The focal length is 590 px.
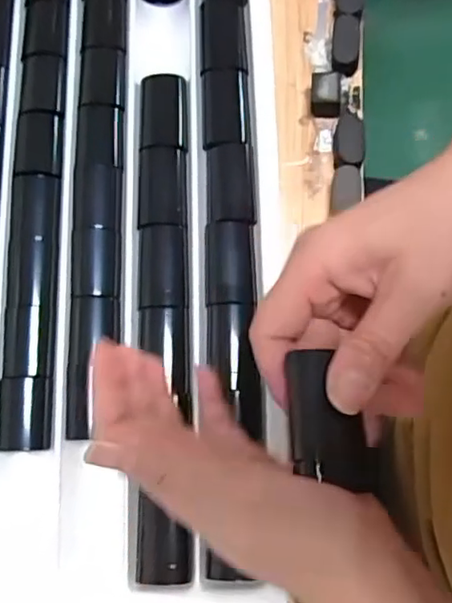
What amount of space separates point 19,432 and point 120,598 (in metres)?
0.121

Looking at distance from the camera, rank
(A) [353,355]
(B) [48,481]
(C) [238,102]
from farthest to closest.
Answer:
(C) [238,102] → (B) [48,481] → (A) [353,355]

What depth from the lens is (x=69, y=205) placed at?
16.43 inches

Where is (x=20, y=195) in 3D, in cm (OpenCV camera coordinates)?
(-14.2, -7.2, 42.2)

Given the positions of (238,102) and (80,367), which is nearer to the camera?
(80,367)

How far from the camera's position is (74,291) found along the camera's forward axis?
0.397 m

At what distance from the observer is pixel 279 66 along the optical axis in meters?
0.450

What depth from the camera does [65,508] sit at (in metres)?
0.371

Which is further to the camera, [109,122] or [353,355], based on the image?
[109,122]

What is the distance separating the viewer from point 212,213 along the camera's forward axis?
16.08 inches

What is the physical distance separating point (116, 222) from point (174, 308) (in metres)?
0.078

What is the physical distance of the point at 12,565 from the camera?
36.4 centimetres

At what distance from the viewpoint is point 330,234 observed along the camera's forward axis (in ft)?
0.796

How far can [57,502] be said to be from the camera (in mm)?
373

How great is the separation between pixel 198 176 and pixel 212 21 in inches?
4.53

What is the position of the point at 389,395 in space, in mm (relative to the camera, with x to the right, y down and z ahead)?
(75, 44, 264)

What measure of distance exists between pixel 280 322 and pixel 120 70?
282 millimetres

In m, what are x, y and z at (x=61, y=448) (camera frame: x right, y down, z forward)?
(-0.106, 0.097, 0.381)

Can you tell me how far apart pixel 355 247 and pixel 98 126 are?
26.5 centimetres

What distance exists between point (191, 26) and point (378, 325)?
32.2 cm

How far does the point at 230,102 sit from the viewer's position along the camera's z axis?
43.0cm

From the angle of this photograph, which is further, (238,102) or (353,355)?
(238,102)

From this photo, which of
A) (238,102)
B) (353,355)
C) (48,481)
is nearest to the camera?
(353,355)
